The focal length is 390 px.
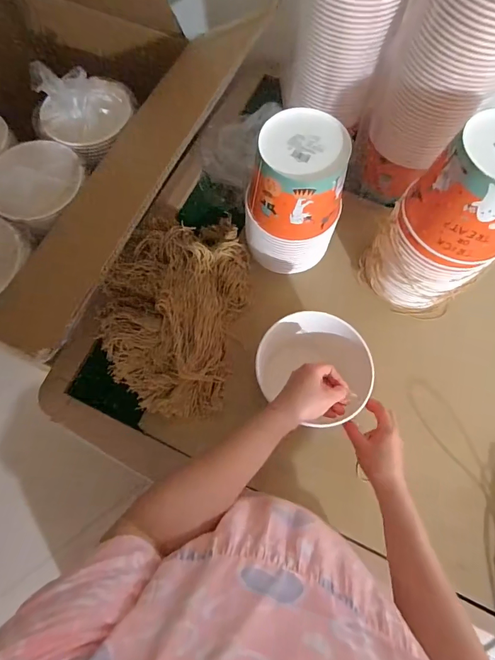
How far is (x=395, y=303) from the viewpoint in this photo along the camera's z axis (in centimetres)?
71.7

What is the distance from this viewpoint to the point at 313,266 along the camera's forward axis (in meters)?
0.74

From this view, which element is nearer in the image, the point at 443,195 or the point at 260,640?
the point at 260,640

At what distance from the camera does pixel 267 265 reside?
0.73 metres

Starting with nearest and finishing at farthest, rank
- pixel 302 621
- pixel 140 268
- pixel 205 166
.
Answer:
pixel 302 621 < pixel 140 268 < pixel 205 166

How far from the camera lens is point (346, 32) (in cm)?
55.4

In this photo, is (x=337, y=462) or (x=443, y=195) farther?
(x=337, y=462)

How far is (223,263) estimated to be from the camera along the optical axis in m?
0.70

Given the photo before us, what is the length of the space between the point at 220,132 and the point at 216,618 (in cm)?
74.6

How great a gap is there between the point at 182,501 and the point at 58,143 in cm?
60.8

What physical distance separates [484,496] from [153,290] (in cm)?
63.4

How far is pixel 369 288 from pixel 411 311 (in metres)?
0.09

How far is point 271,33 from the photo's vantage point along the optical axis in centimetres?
60.8

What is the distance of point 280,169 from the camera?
52.1 centimetres

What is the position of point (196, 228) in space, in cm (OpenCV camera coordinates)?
(-10.2, -20.6, 76.2)

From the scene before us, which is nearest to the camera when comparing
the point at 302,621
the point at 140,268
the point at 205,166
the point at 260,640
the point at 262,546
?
the point at 260,640

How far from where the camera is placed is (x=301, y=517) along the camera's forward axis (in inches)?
18.28

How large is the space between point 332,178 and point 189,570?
48.4cm

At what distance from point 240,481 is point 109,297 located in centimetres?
40.0

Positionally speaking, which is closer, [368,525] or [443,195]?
[443,195]

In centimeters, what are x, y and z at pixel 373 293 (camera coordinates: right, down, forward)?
(23.2, -7.0, 71.6)

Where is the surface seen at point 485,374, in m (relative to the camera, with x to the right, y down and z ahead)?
(0.439, 0.079, 0.729)

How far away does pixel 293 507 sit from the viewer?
48.4 cm
